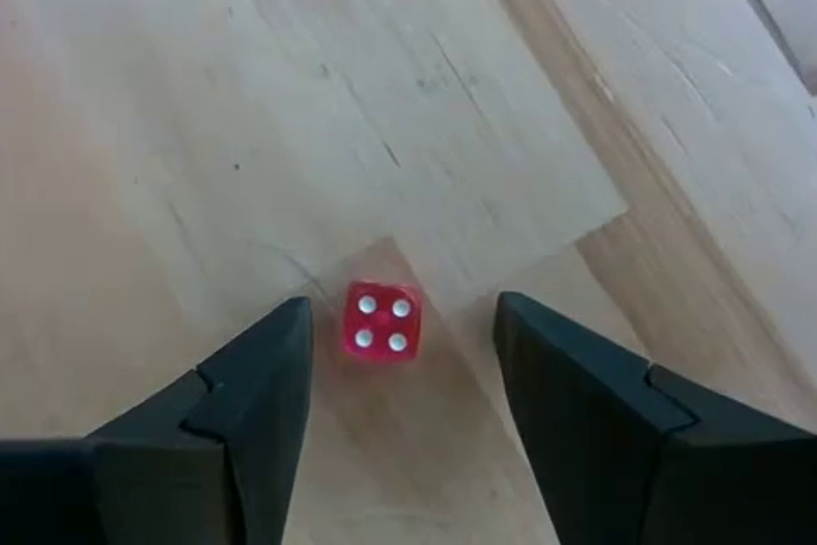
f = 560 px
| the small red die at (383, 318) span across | 1.4 centimeters. |
